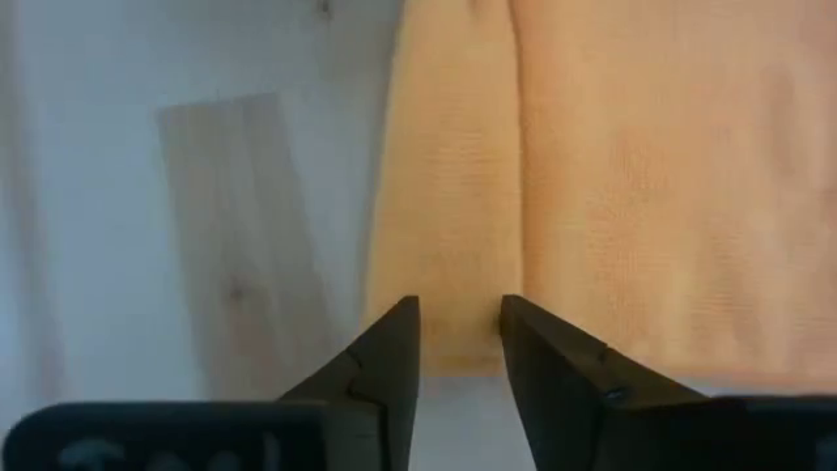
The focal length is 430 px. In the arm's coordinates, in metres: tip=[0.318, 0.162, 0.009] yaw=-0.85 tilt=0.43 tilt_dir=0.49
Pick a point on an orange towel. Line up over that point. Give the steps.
Orange towel: at (658, 100)
Where the gripper would land: (450, 305)
Offset right in the image ~ 0.069 m
Offset up in the image ~ 0.065 m
Image right, in the arm's axes = (cos(yaw), sin(yaw)) = (cos(-0.85), sin(-0.85)) = (0.660, -0.751)
Image up, in the arm's axes = (-sin(yaw), cos(yaw)) = (0.751, 0.660)
Move = offset right * image right + offset up * image up = 0.069 * (0.660, -0.751) + 0.065 * (0.751, 0.660) = (0.094, -0.009) m
Target = tip + move = (0.318, 0.162) + (0.094, -0.009) = (0.412, 0.153) m
Distance to move = sqrt(0.094**2 + (-0.009)**2) = 0.094 m
Lined up to begin with (within 0.02 m)? 0.094 >= 0.02, so no
